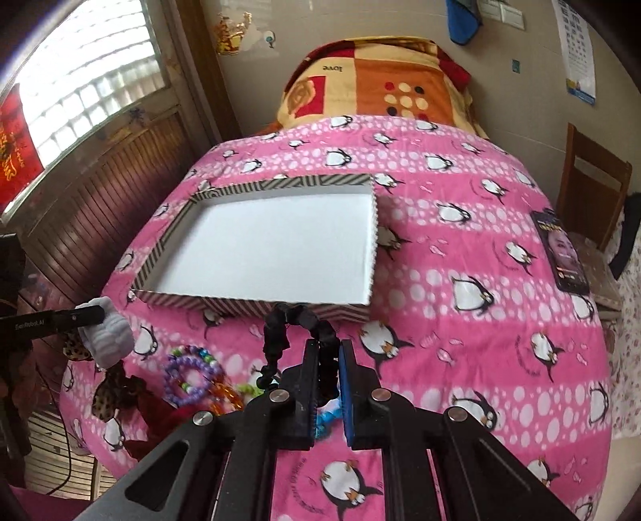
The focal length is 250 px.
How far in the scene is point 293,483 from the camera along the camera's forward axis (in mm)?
157

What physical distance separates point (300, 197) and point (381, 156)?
0.601ft

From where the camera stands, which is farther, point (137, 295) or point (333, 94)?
point (333, 94)

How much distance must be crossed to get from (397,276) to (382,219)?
0.330ft

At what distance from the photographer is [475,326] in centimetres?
21.5

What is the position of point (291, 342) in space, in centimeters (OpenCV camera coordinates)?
(-3.1, 5.8, 24.0)

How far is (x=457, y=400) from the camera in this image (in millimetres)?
178

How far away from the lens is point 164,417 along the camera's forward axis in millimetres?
183

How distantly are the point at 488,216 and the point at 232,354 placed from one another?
39.3 cm

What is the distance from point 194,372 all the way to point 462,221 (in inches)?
15.54

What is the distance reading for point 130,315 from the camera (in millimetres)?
289

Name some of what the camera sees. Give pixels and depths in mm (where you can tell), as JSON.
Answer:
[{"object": "purple bead bracelet", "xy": [188, 374]}, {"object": "pink penguin bedspread", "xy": [480, 320], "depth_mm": 218}, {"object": "black scrunchie", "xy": [298, 320], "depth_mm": 141}]

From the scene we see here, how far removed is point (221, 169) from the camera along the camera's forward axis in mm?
500

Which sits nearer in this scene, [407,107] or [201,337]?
[201,337]

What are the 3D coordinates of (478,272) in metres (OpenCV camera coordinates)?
(0.186, -0.014, 0.253)

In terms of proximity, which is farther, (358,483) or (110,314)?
(110,314)

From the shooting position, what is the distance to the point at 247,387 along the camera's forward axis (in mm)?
210

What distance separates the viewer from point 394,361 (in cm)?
21.1
